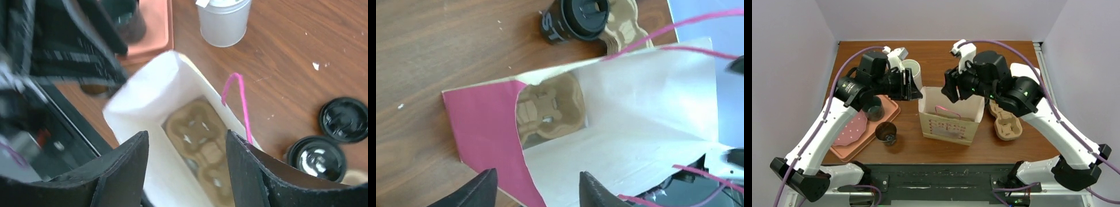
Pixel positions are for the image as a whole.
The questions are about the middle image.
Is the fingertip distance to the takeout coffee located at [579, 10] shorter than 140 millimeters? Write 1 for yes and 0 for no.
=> 0
